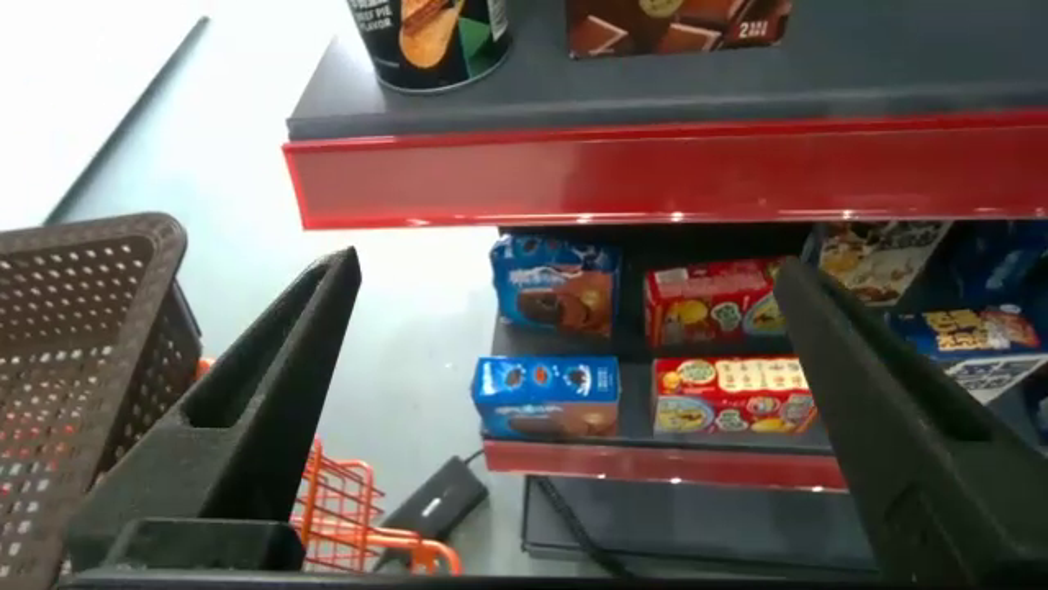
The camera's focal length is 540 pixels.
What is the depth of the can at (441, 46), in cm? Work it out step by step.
Physical size: about 6.3 cm
Edges: (367, 46), (508, 46)
Apparent size = 508 - 367 = 141 px
Depth = focal length * physical size / apparent size = 540 * 6.3 / 141 = 24.1 cm
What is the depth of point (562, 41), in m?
0.25
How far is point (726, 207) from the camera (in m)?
0.22
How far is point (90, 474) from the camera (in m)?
0.24
